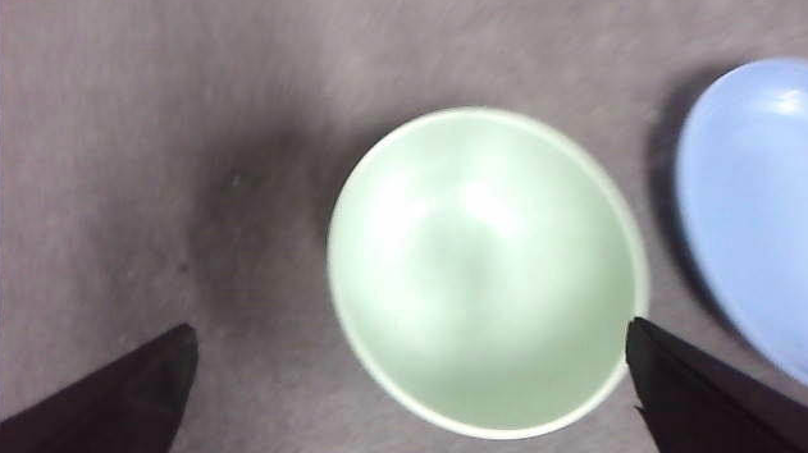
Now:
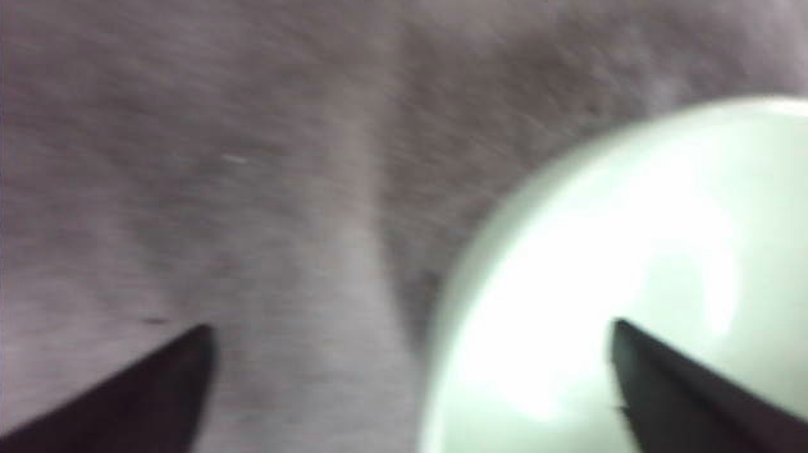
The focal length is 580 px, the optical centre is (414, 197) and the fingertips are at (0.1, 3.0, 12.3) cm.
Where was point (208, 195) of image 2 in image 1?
[217, 198]
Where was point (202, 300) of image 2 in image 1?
[212, 255]
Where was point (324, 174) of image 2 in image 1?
[284, 191]
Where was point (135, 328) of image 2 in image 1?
[172, 272]
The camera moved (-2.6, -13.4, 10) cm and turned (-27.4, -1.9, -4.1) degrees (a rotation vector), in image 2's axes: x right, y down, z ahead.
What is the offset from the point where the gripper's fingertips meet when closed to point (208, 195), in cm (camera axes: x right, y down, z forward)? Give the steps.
Match in image 1: (217, 198)
Lens distortion: small
With the camera's turn undone = (217, 198) rotated by (27.4, 1.9, 4.1) degrees = (226, -117)
Parallax in y = -117 - 195 = -312 px
Pixels from centre = -117 - 197 = -314 px
Depth = (focal length × move down - pixels from centre × move ahead) / parallax = (580 × (-13.4) - (-314) × 10) / (-312) = (-7772 - (-3140)) / (-312) = -4632 / (-312) = 14.8 cm
Right of the camera = (x - centre x) × depth / focal length = (208 - 414) × 14.8 / 580 = -5.3 cm
Down from the camera = (y - centre y) × depth / focal length = (195 - 197) × 14.8 / 580 = -0.1 cm
Offset = (right, down, depth) - fingertips = (-5.3, -0.1, 14.8) - (0.1, 3.0, 12.3) = (-5.4, -3.1, 2.5) cm
Is that point where the fingertips would close? no
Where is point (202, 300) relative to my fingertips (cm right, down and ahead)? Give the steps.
Match in image 1: (212, 255)
Lens distortion: small
With the camera's turn undone = (212, 255) rotated by (27.4, 1.9, 4.1) degrees = (226, -48)
Parallax in y = -48 - 300 = -348 px
Pixels from centre = -48 - 197 = -245 px
Depth = (focal length × move down - pixels from centre × move ahead) / parallax = (580 × (-13.4) - (-245) × 10) / (-348) = (-7772 - (-2450)) / (-348) = -5322 / (-348) = 15.3 cm
Right of the camera = (x - centre x) × depth / focal length = (202 - 414) × 15.3 / 580 = -5.6 cm
Down from the camera = (y - centre y) × depth / focal length = (300 - 197) × 15.3 / 580 = 2.7 cm
Offset = (right, down, depth) - fingertips = (-5.6, 2.7, 15.3) - (0.1, 3.0, 12.3) = (-5.7, -0.3, 3.0) cm
Is that point where the fingertips would close? no
